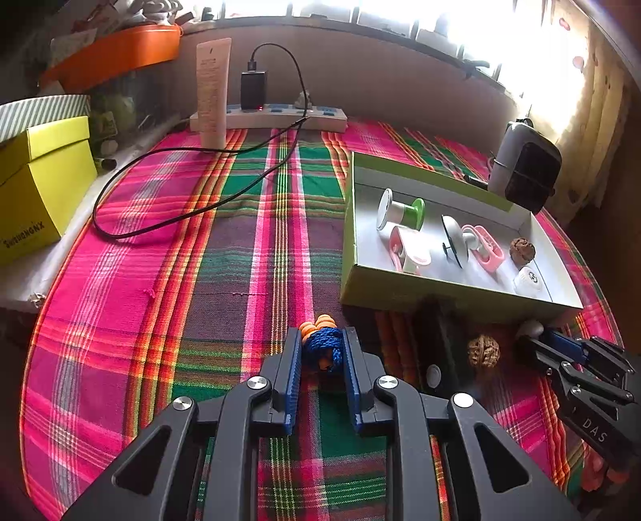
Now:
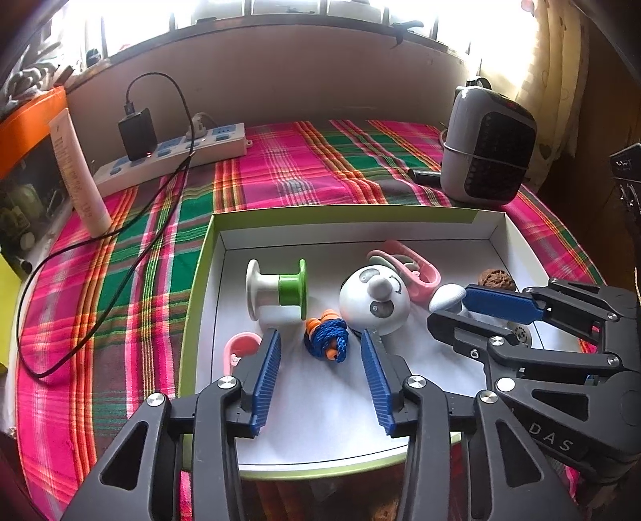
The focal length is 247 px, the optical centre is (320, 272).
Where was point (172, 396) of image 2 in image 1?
[305, 254]
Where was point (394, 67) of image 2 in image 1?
[460, 96]
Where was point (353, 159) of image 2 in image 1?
[425, 158]
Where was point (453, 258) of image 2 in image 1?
[494, 231]
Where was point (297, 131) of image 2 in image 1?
[381, 128]
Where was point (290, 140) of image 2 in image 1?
[376, 132]
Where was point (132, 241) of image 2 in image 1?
[254, 160]
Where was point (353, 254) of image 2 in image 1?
[435, 211]
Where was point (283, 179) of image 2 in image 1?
[379, 155]
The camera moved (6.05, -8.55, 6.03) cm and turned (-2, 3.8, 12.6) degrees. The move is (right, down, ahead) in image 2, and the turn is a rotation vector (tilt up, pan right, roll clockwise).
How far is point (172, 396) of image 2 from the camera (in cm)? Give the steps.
Same point in image 1: (305, 254)
Lens distortion: too large to triangulate
Estimated depth: about 10.9 cm
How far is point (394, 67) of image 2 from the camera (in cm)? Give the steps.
Same point in image 1: (460, 96)
Lens distortion: too large to triangulate
Estimated depth: about 36.9 cm
